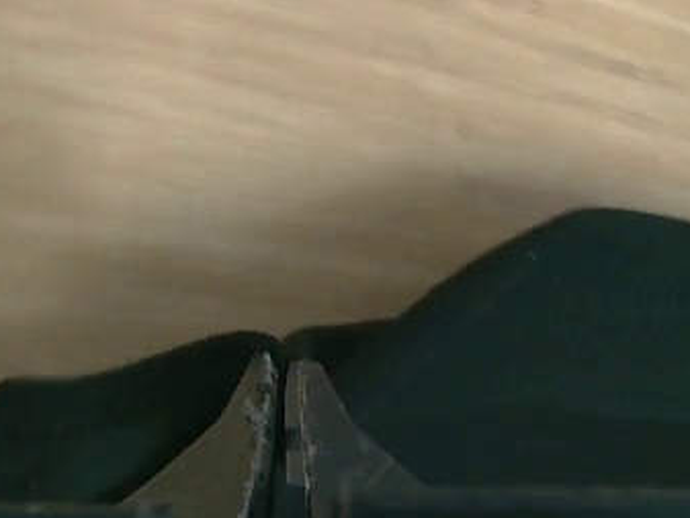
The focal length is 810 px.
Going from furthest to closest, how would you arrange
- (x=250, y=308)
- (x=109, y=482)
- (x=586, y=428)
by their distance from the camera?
(x=586, y=428), (x=250, y=308), (x=109, y=482)

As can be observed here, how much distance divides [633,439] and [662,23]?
15.4 cm

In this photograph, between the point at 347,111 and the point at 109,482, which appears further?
the point at 347,111

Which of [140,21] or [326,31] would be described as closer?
[140,21]

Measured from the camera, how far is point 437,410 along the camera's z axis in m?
0.265

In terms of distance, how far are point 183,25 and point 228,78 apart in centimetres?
1.9

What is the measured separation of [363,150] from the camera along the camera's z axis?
256mm

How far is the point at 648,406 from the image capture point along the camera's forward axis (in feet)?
0.988

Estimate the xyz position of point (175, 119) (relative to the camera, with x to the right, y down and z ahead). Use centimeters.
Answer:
(-4.9, -4.0, 23.0)

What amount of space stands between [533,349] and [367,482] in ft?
0.656

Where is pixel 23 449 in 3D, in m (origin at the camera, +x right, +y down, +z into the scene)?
(-0.087, 0.052, 0.212)

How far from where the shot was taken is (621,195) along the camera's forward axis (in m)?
0.304

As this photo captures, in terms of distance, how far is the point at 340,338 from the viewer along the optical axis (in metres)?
0.258

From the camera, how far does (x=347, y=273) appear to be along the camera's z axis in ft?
0.845

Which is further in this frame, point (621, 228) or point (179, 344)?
point (621, 228)

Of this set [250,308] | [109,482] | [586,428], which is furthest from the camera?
[586,428]

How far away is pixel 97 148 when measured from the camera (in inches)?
8.69

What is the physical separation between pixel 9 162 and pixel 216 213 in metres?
0.059

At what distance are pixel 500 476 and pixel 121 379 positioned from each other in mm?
134

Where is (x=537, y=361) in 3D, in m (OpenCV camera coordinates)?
(0.066, 0.036, 0.281)

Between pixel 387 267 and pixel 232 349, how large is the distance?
5.9cm

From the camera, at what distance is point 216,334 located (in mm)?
240

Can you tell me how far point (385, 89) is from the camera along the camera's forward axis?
258 millimetres
